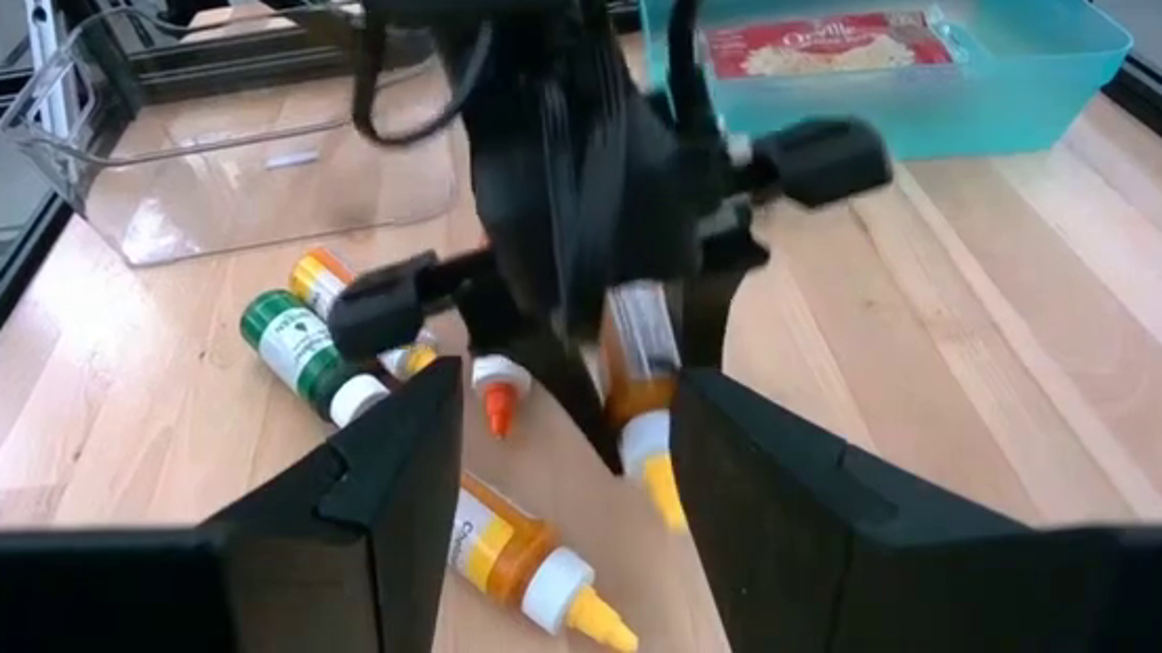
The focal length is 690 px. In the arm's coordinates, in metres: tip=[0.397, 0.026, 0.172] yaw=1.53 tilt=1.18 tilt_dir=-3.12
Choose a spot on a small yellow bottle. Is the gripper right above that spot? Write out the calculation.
Small yellow bottle: pixel (508, 557)
Spot straight below the gripper: below the image
Offset right in the image: about -0.034 m
Offset up in the image: about 0.042 m
Image right, in the arm's axes = (cos(yaw), sin(yaw)) = (cos(1.53), sin(1.53)) = (0.041, 0.999)
Image up, in the arm's axes = (-sin(yaw), cos(yaw)) = (-0.999, 0.041)
Move = offset right * image right + offset up * image up = -0.034 * (0.041, 0.999) + 0.042 * (-0.999, 0.041) = (-0.043, -0.032) m
Goal = tip + move = (0.397, 0.026) + (-0.043, -0.032) = (0.354, -0.006) m
Length of the move = sqrt((-0.043)^2 + (-0.032)^2) = 0.054 m
Lined up (within 0.02 m)? 0.054 >= 0.02, so no
